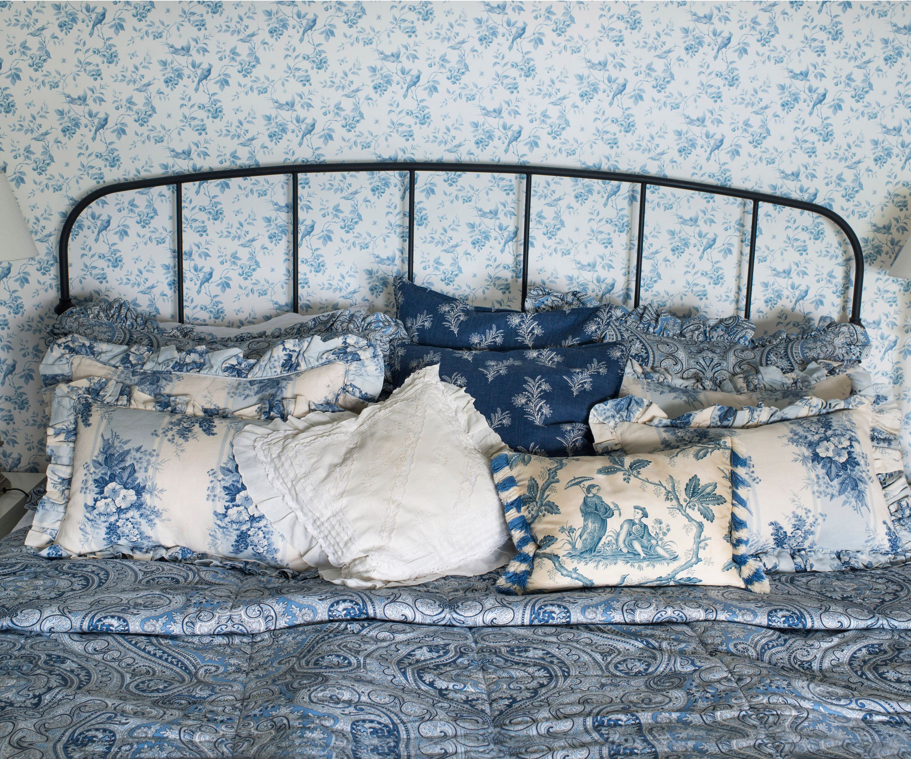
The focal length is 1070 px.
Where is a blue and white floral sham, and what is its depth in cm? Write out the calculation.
Position in the image: (216, 339)
Endpoints: (52, 325), (402, 331)
Size in pixels = sqrt((402 - 52)**2 + (331 - 325)**2) = 350 px
Physical size ~ 69.5 cm
Distance = focal length * physical size / size in pixels = 1070 * 69.5 / 350 = 212.5 cm
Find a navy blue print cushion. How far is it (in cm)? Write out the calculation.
Position in the image: (529, 390)
Endpoints: (393, 368), (615, 397)
Size in pixels = sqrt((615 - 393)**2 + (397 - 368)**2) = 224 px
Physical size ~ 41.8 cm
Distance = focal length * physical size / size in pixels = 1070 * 41.8 / 224 = 199.7 cm
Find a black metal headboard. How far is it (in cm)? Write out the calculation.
Position in the image: (411, 216)
Endpoints: (72, 210), (854, 232)
Size in pixels = sqrt((854 - 72)**2 + (232 - 210)**2) = 782 px
Physical size ~ 163.0 cm
Distance = focal length * physical size / size in pixels = 1070 * 163.0 / 782 = 223.0 cm
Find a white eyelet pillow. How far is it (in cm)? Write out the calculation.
Position in the image: (385, 487)
Endpoints: (240, 467), (499, 500)
Size in pixels = sqrt((499 - 240)**2 + (500 - 467)**2) = 261 px
Physical size ~ 44.3 cm
Distance = focal length * physical size / size in pixels = 1070 * 44.3 / 261 = 181.6 cm
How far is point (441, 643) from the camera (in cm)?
162.9
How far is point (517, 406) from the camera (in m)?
1.97
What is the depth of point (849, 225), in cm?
228.8
